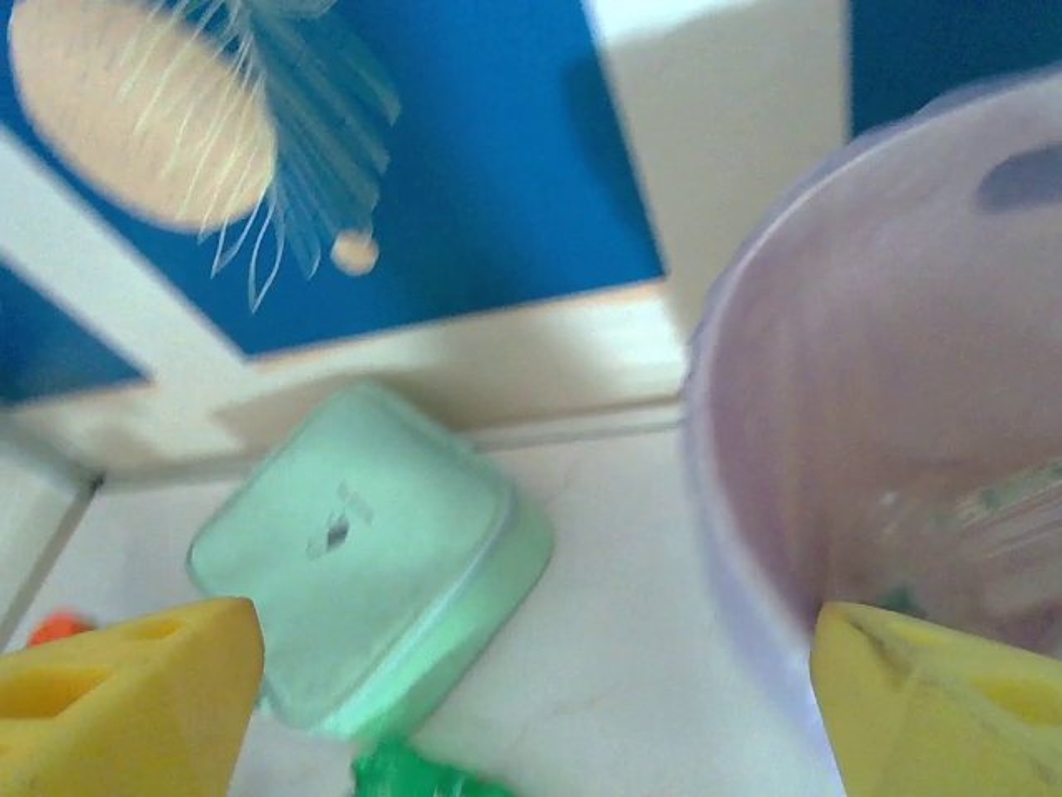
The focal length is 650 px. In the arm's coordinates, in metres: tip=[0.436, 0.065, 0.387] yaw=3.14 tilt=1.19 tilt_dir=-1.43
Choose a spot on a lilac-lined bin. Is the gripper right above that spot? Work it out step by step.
Lilac-lined bin: at (798, 415)
Where the gripper would land: below the image
Error right in the image ≈ 0.064 m
Error up in the image ≈ 0.145 m
Image right, in the arm's axes = (cos(yaw), sin(yaw)) = (cos(3.14), sin(3.14)) = (-1.000, 0.002)
Image up, in the arm's axes = (-sin(yaw), cos(yaw)) = (-0.002, -1.000)
Move = error right × image right + error up × image up = 0.064 × (-1.000, 0.002) + 0.145 × (-0.002, -1.000) = (-0.064, -0.145) m
Target = tip + move = (0.436, 0.065) + (-0.064, -0.145) = (0.372, -0.080) m
Length of the move = √((-0.064)² + (-0.145)²) = 0.158 m
Lined up (within 0.02 m)? 0.158 ≥ 0.02, so no
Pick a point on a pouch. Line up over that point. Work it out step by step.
Pouch: at (367, 558)
Where the gripper would land: below the image
Error right in the image ≈ -0.239 m
Error up in the image ≈ 0.186 m
Image right, in the arm's axes = (cos(yaw), sin(yaw)) = (cos(3.14), sin(3.14)) = (-1.000, 0.002)
Image up, in the arm's axes = (-sin(yaw), cos(yaw)) = (-0.002, -1.000)
Move = error right × image right + error up × image up = -0.239 × (-1.000, 0.002) + 0.186 × (-0.002, -1.000) = (0.239, -0.186) m
Target = tip + move = (0.436, 0.065) + (0.239, -0.186) = (0.675, -0.121) m
Length of the move = √(0.239² + (-0.186)²) = 0.303 m
Lined up already (within 0.02 m)? 0.303 ≥ 0.02, so no
